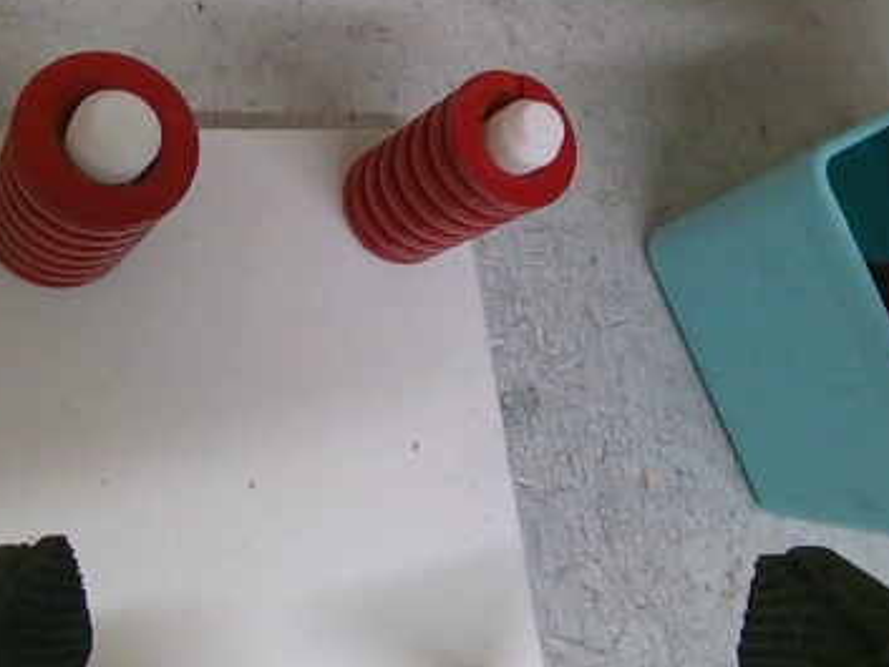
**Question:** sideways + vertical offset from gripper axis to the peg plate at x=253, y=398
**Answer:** 37 millimetres left; 46 millimetres down

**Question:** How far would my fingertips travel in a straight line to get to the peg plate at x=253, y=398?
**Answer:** about 121 millimetres

